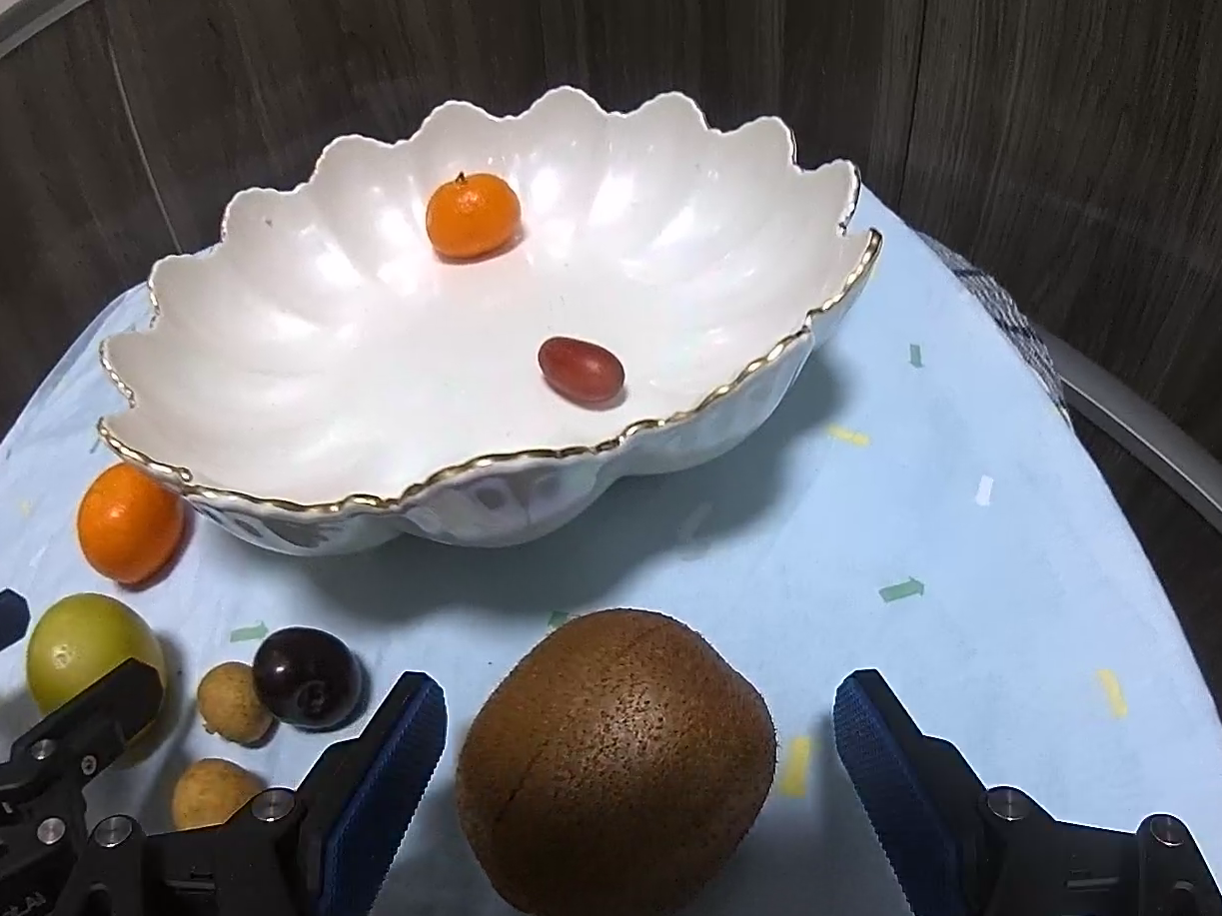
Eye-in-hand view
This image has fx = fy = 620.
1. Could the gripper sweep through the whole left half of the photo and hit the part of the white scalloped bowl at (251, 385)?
Yes
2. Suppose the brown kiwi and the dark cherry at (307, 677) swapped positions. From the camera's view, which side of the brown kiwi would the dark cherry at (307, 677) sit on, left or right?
Right
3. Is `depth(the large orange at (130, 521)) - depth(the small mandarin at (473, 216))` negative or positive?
Negative
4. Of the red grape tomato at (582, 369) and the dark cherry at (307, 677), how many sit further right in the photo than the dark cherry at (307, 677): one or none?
One
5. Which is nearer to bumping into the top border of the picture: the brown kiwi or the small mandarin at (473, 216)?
The small mandarin
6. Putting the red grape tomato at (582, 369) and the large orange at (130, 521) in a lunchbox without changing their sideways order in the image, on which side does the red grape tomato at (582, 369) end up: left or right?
Right
